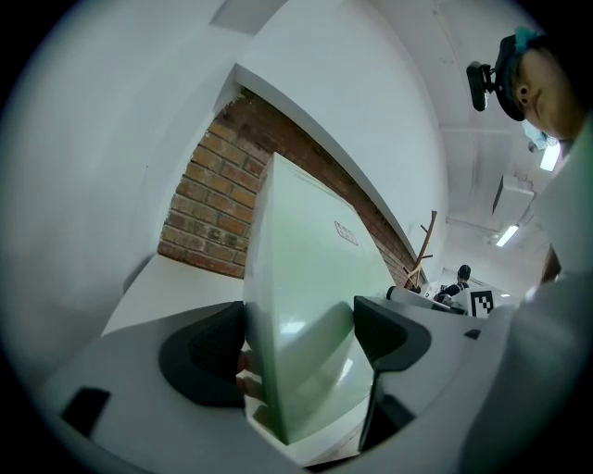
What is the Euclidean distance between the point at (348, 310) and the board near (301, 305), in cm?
4.5 cm.

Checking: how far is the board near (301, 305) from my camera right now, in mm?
81 mm.

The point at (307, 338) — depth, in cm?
7.1 cm.

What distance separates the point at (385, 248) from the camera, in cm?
113.0 cm.

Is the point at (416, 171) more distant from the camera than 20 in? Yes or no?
Yes.

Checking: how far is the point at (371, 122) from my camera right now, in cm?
49.6 cm.

